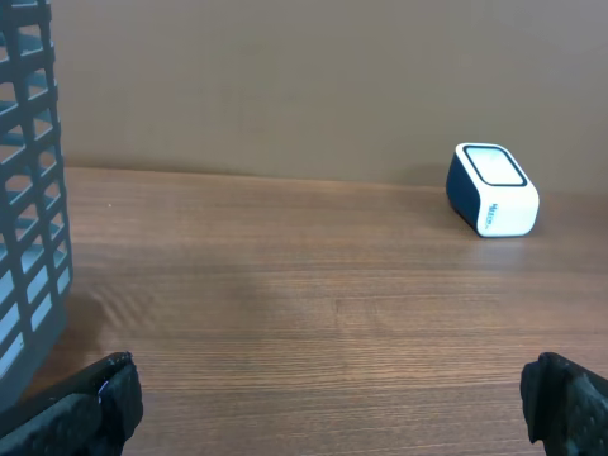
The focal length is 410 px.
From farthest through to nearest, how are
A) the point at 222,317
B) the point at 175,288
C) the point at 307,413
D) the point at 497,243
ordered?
the point at 497,243 > the point at 175,288 > the point at 222,317 > the point at 307,413

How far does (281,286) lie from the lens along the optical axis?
0.399m

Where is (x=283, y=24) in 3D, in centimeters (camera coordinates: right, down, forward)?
(-2.6, -25.8, 52.5)

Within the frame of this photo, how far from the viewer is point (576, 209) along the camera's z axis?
2.022 feet

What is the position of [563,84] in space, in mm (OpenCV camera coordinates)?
(384, -213, 576)

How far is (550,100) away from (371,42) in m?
0.290

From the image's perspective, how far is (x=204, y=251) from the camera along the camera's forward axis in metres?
0.442

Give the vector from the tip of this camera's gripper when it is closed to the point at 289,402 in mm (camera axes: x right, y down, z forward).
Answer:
(-17, 88, 194)

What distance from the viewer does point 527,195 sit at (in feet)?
1.639

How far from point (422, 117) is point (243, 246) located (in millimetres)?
331

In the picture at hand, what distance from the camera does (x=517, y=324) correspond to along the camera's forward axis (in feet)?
1.222

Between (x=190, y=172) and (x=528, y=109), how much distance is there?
516 mm

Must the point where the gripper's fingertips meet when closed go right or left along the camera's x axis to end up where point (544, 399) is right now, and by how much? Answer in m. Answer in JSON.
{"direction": "right", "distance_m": 0.048}

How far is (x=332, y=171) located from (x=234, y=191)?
6.06 inches

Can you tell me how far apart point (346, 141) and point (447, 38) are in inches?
7.67

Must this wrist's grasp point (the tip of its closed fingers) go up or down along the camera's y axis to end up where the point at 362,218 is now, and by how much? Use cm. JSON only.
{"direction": "up", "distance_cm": 4.6}

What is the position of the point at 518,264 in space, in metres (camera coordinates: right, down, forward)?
(0.254, 0.043, 0.466)

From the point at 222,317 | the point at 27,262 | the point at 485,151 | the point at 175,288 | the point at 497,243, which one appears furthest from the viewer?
the point at 485,151

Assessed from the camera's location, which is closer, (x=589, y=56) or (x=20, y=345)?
(x=20, y=345)

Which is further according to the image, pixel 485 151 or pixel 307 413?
pixel 485 151

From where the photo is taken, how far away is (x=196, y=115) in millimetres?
580

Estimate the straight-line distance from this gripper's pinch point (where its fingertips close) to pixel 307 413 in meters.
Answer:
0.208

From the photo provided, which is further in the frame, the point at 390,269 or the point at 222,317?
the point at 390,269

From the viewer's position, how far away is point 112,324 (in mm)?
343

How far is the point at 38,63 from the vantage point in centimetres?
23.9

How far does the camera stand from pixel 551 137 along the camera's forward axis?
2.031 feet

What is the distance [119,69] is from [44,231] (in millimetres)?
353
